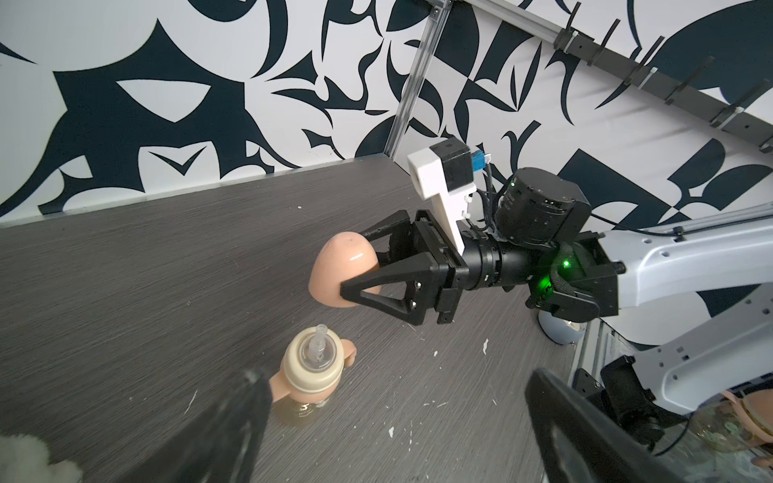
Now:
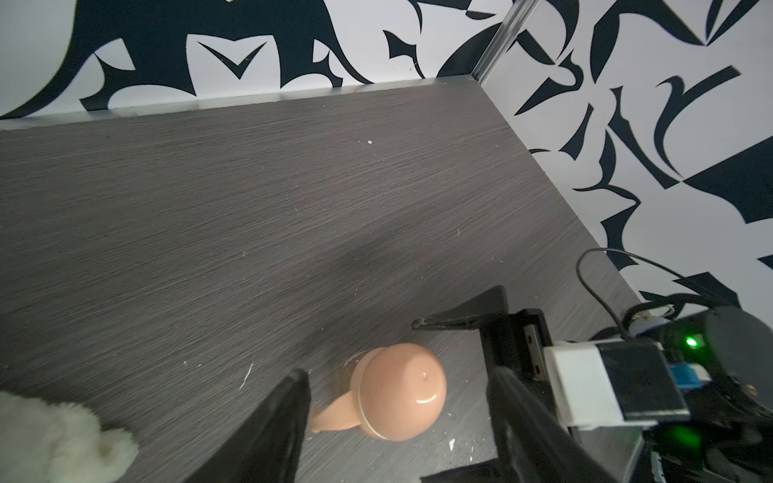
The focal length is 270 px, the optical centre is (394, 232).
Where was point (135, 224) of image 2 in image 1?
[86, 292]
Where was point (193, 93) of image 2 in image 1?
[142, 190]
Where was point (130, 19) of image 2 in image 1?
[92, 141]
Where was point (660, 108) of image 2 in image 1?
[508, 153]
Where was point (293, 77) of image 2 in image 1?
[230, 169]
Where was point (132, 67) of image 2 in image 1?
[90, 175]
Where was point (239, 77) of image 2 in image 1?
[184, 174]
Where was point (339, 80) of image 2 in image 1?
[271, 167]
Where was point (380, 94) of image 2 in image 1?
[306, 173]
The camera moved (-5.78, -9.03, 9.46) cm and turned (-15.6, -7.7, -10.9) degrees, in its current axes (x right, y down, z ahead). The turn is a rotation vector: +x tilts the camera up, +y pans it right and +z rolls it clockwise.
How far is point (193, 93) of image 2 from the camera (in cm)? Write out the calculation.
In image 1: (142, 190)
Lens distortion: small, but non-square pixels can throw off triangulation
Depth by eye ≈ 38.7 cm
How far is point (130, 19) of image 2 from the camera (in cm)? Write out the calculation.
In image 1: (92, 141)
Lens distortion: small, but non-square pixels can throw off triangulation
Depth by eye ≈ 29.5 cm
